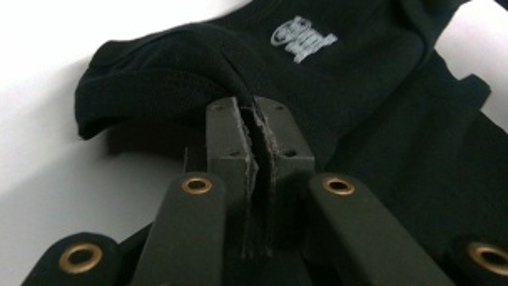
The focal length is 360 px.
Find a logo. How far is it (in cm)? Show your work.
Position in the image: (294, 34)
Endpoints: (282, 23), (316, 50)
Size in the image = √((316 − 282)² + (50 − 23)²) = 43 px
Actual size ≈ 2.2 cm
Depth = focal length × actual size ÷ size in the image = 360 × 2.2 ÷ 43 = 18.4 cm
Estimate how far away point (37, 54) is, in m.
0.18
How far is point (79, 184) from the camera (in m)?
0.16
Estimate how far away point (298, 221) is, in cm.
8.0
